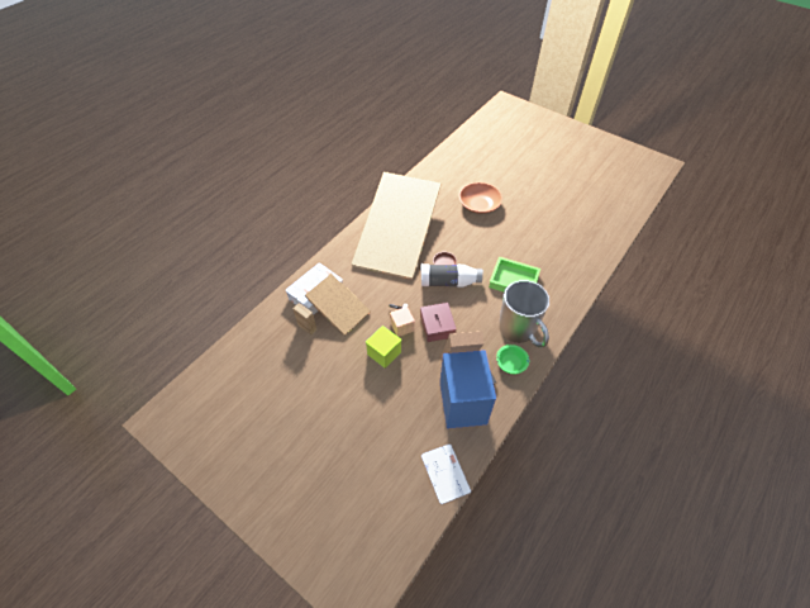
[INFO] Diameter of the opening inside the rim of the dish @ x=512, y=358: 5.2cm
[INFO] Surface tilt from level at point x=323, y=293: 20 degrees
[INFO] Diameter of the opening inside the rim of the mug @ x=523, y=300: 7.9cm
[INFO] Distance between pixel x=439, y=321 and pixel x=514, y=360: 16.1cm
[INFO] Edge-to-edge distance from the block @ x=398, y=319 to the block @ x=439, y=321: 1.9cm
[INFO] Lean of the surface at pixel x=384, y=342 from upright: 90 degrees
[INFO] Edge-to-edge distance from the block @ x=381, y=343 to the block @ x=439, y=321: 5.6cm
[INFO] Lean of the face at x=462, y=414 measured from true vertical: 0 degrees
